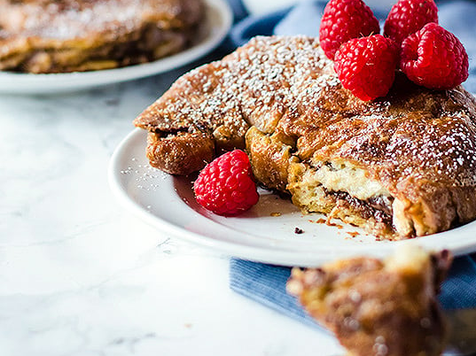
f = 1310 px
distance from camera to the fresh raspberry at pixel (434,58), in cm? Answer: 44.7
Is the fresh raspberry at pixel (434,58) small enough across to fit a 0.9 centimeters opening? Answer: No
